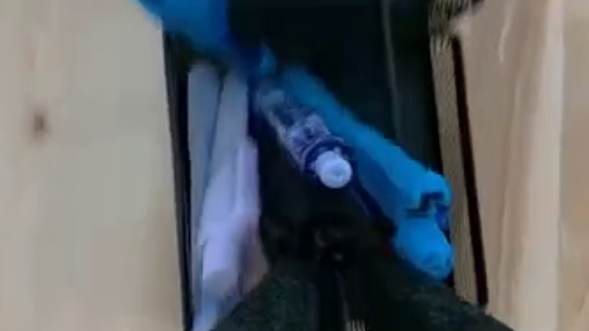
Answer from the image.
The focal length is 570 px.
1. So is the spot at pixel <150, 159> further from the camera than 40 cm, would you say?
no
2. Tell me the distance between the camera and the spot at pixel <50, 162>.
I'd estimate 21.5 cm.
3. Which lies at a shorter distance from the camera: the spot at pixel <399, 316> or the spot at pixel <27, 263>?
Looks like the spot at pixel <399, 316>.
